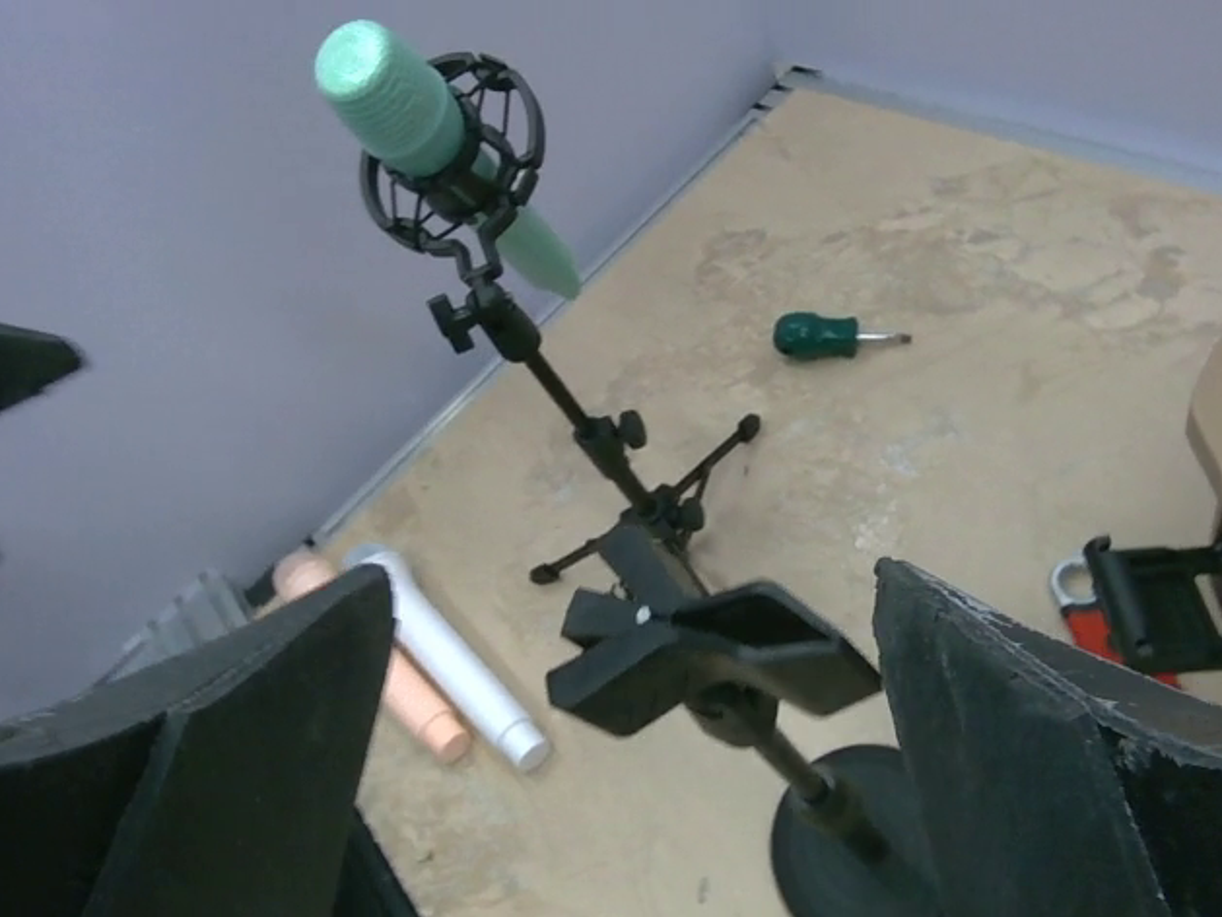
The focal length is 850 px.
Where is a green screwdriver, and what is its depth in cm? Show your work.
Location: (807, 339)
Opposite edges: (774, 336), (908, 336)
Size in pixels = 908 - 774 = 134 px
Actual size ≈ 9.5 cm
Depth = focal length · actual size / size in pixels = 850 · 9.5 / 134 = 60.3 cm
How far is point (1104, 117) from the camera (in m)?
0.625
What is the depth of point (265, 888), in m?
0.095
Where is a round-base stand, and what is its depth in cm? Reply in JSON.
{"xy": [848, 894], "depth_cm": 42.3}
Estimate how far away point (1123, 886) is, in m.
0.073
